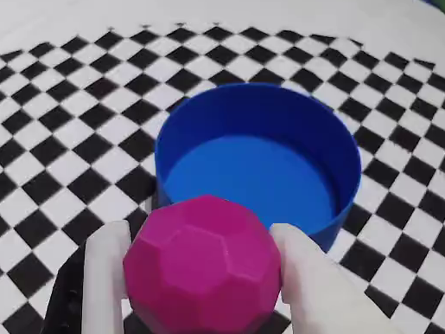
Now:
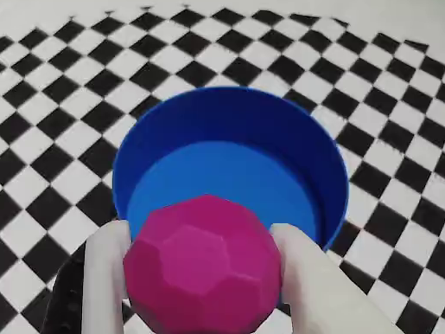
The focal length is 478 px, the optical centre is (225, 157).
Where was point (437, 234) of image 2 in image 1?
[442, 221]
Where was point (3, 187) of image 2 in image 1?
[45, 167]
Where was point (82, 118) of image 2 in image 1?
[122, 113]
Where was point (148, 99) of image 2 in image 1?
[183, 98]
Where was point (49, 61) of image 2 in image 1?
[90, 65]
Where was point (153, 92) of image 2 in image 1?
[187, 93]
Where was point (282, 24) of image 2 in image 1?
[303, 42]
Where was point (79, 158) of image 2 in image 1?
[118, 145]
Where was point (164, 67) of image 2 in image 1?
[197, 73]
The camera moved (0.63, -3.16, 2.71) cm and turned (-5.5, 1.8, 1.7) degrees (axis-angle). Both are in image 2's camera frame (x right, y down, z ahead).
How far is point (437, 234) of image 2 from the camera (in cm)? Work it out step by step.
Same point in image 1: (442, 221)
Lens distortion: too large to triangulate
Depth ≈ 22.8 cm
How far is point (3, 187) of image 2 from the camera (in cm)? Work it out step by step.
Same point in image 1: (45, 167)
Lens distortion: too large to triangulate
Depth ≈ 23.1 cm
